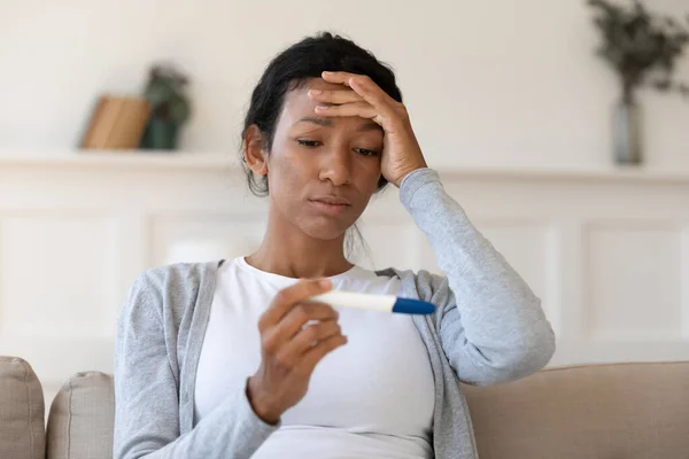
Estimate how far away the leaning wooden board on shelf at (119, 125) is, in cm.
297.9
